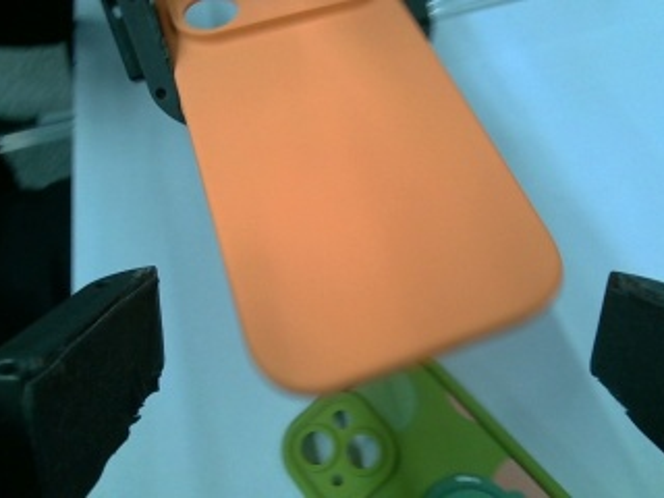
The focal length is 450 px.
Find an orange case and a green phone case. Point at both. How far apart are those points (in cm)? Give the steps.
Orange case: pixel (391, 254), depth ≈ 11.9 cm
Green phone case: pixel (397, 438), depth ≈ 17.9 cm
Gap across the image ≈ 7.5 cm
Depth gap = 17.9 - 11.9 = 6.0 cm
Distance = √(gap across the image² + depth gap²) = √(7.5² + 6.0²) = 9.6 cm
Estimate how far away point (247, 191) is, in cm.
12.9
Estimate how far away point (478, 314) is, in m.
0.11
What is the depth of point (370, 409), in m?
0.18
